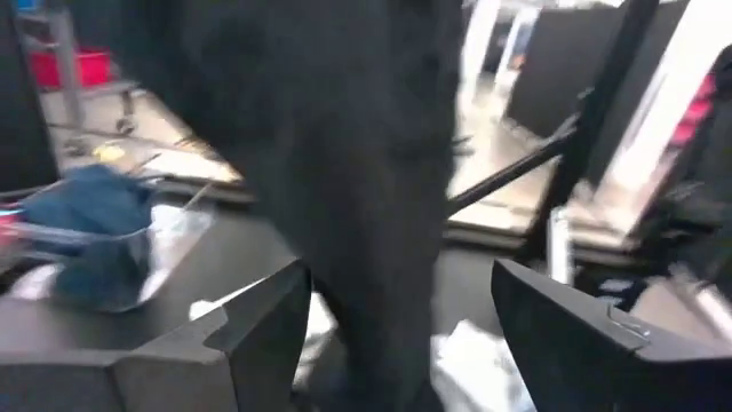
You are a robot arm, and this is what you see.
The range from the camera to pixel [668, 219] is 25 in.
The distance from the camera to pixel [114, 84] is 109 in.
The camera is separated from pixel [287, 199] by 4 in.
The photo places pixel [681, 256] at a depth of 27 in.
